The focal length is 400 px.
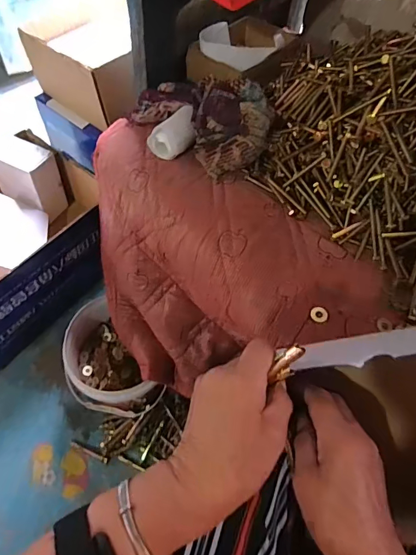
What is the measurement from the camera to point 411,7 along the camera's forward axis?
0.682 m

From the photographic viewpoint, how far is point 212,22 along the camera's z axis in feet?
2.233

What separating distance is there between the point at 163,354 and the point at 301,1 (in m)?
0.840

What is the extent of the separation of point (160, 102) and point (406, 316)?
480 millimetres

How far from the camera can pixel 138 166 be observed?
619 mm

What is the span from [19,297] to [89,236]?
17.6 cm

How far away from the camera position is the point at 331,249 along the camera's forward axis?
56.1 cm

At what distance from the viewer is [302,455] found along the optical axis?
1.138 ft

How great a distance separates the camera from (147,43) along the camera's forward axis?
603 mm

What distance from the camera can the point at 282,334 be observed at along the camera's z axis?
1.678 ft

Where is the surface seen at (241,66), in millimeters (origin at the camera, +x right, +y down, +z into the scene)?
(58, -367, 644)

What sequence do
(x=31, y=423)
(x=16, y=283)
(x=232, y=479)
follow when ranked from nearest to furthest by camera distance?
1. (x=232, y=479)
2. (x=16, y=283)
3. (x=31, y=423)

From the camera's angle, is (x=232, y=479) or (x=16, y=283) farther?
(x=16, y=283)

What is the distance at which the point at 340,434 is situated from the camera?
13.36 inches

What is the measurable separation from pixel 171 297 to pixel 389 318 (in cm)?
35.7

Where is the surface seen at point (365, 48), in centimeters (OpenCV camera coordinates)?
(25.8, -37.4, 60.8)

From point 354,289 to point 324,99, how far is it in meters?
0.288

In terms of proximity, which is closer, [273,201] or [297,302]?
[297,302]

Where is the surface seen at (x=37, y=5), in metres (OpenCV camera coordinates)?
(-0.644, -1.029, 1.330)

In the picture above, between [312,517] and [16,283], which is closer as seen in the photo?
[312,517]

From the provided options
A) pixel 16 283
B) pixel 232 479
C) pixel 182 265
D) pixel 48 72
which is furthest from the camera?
pixel 48 72

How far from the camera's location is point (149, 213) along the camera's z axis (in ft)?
1.987

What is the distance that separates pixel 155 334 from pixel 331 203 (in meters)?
0.393
